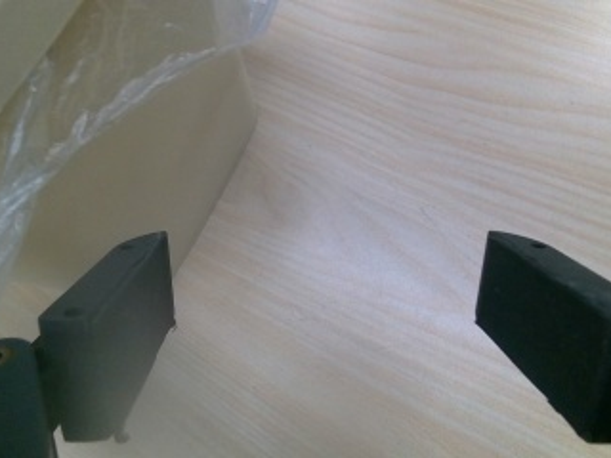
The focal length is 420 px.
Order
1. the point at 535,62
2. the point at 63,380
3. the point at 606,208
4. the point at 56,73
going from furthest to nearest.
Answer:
the point at 535,62
the point at 606,208
the point at 56,73
the point at 63,380

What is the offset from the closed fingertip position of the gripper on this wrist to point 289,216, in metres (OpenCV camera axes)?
(-0.013, -0.013, 0.105)

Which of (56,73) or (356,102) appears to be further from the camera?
(356,102)

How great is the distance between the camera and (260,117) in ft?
0.792

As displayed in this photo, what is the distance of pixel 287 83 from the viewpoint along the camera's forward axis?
248mm

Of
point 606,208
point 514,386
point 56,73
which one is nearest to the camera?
point 56,73

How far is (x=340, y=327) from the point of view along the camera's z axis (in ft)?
0.643

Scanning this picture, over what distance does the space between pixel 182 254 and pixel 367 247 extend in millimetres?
94

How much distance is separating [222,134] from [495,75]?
153 mm

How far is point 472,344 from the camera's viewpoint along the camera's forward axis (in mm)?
187

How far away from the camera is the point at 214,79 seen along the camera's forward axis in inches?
7.20

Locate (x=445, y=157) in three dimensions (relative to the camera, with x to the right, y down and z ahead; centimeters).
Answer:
(7.3, -3.7, 21.9)

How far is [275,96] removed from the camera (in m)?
0.245

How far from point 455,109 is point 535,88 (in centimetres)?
4.3

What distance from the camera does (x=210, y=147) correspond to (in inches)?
7.91

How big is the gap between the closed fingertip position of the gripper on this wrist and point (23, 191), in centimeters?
8.2

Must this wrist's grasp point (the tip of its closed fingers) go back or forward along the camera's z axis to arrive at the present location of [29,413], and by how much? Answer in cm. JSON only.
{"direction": "back", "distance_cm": 6.3}

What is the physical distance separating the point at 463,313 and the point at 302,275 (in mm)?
76

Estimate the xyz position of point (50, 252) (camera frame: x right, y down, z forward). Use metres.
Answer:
(-0.079, 0.007, 0.125)

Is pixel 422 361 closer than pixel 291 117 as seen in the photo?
Yes

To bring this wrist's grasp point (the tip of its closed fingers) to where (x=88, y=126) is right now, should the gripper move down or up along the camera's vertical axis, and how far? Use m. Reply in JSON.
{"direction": "up", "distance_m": 0.037}

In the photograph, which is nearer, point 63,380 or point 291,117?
point 63,380

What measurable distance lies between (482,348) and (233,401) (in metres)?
0.114

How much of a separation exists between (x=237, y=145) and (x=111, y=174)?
0.313ft

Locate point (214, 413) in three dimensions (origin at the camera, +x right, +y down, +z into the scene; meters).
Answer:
(-0.042, 0.085, 0.190)

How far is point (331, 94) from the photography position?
0.241 metres

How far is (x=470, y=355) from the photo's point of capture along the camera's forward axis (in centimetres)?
18.6
